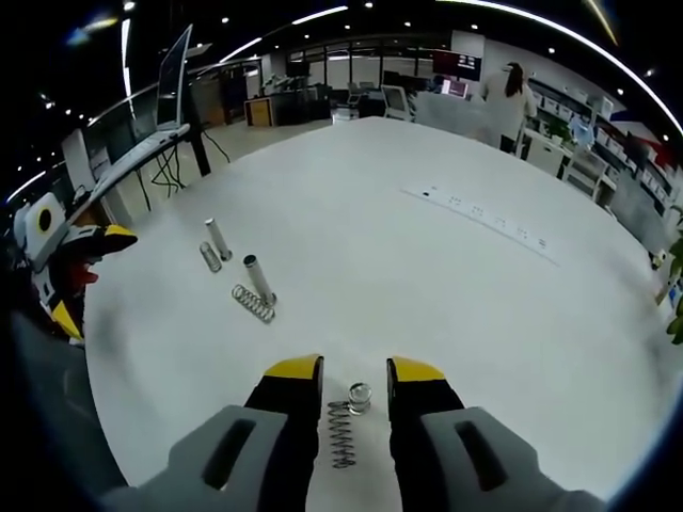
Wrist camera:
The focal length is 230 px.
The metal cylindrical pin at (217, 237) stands 0.06 m high.
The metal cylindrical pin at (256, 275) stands 0.06 m high.
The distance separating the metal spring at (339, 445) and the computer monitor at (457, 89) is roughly 3.35 m.
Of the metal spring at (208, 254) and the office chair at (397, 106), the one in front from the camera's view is the metal spring.
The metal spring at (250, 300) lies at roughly 0.21 m from the camera.
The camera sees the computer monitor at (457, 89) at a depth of 2.06 m.
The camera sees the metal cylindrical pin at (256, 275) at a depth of 0.18 m.
